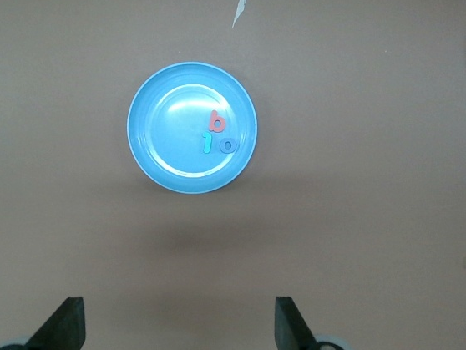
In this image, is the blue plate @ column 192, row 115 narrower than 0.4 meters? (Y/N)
Y.

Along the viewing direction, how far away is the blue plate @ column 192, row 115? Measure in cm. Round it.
51 centimeters from the camera.

